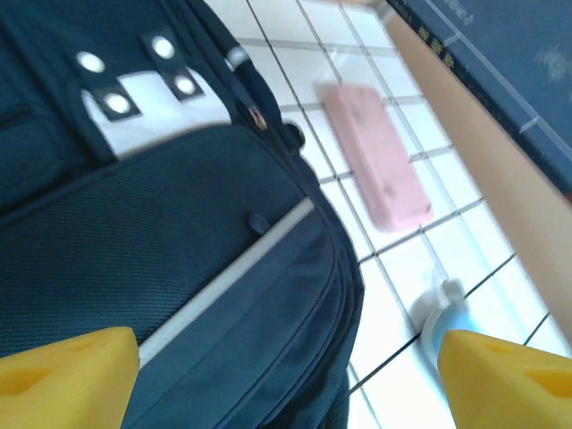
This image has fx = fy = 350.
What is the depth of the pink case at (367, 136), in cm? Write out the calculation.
Physical span ≈ 20.3 cm
Edge pixels: (344, 83), (408, 228)
Span in pixels = sqrt((408 - 344)^2 + (228 - 83)^2) = 158 px
Distance from the camera = focal length * physical span / span in pixels = 350 * 20.3 / 158 = 45.0 cm
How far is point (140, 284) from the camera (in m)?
0.200
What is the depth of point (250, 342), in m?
0.219
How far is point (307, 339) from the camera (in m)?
0.252
